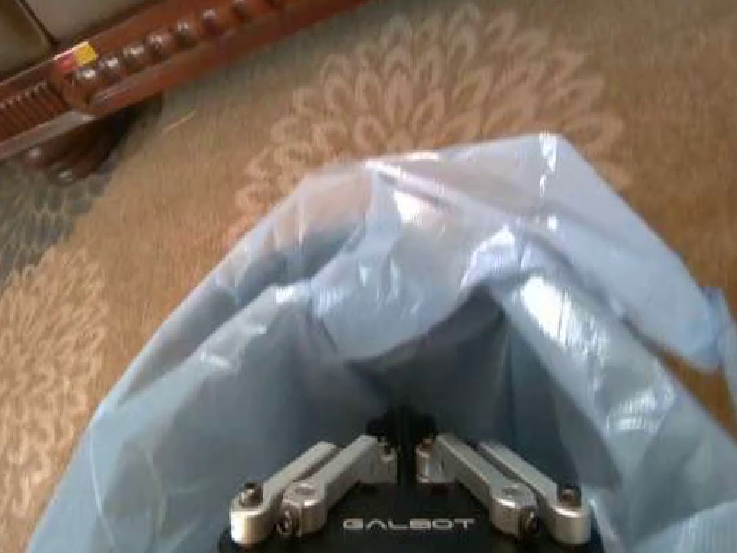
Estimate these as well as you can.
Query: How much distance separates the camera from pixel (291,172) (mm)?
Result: 596
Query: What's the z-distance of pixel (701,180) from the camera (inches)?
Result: 16.0
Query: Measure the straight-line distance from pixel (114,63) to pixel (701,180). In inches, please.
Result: 25.7
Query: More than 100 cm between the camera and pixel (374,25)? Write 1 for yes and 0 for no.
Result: 0
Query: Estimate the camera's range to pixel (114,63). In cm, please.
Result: 59.9
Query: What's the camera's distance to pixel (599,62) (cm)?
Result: 49.6
